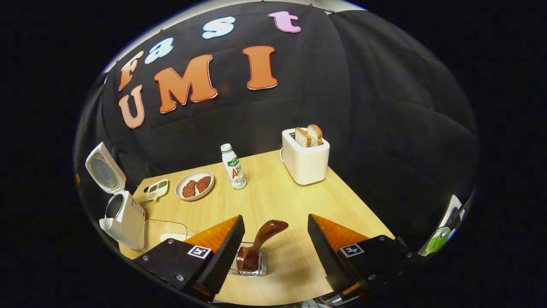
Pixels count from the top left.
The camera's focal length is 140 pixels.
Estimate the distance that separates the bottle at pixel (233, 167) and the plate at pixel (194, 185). 265mm
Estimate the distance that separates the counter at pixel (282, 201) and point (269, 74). 642mm
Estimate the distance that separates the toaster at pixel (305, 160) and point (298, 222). 204mm
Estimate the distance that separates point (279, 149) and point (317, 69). 575mm
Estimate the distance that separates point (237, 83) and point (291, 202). 631mm
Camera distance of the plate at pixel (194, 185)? 540mm
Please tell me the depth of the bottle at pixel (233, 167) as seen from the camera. 450mm
